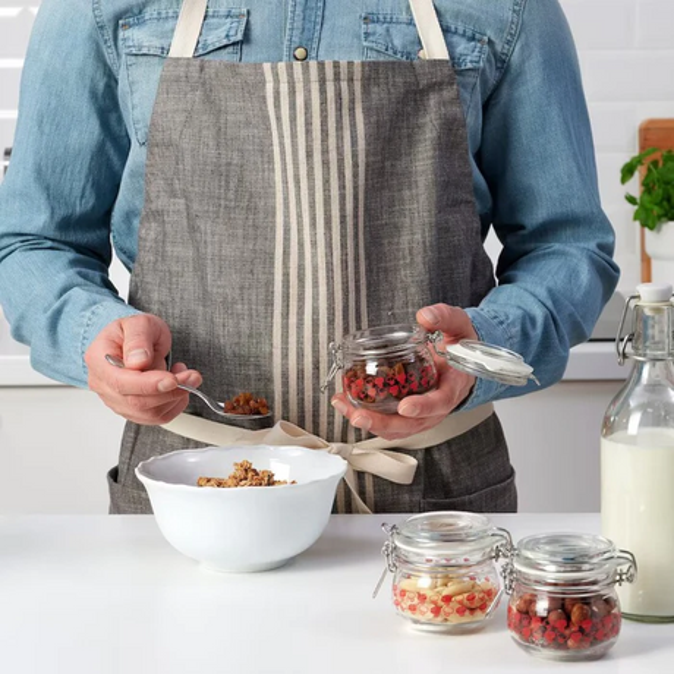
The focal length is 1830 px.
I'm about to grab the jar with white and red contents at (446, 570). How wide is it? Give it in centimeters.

8.2 cm

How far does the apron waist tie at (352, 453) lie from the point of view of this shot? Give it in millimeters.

1593 mm

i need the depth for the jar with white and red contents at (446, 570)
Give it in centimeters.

126.1 cm

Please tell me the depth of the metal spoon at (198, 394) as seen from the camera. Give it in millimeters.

1519 mm

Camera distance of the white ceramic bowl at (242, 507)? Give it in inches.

53.9 in

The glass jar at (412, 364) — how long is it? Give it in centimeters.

15.4 cm

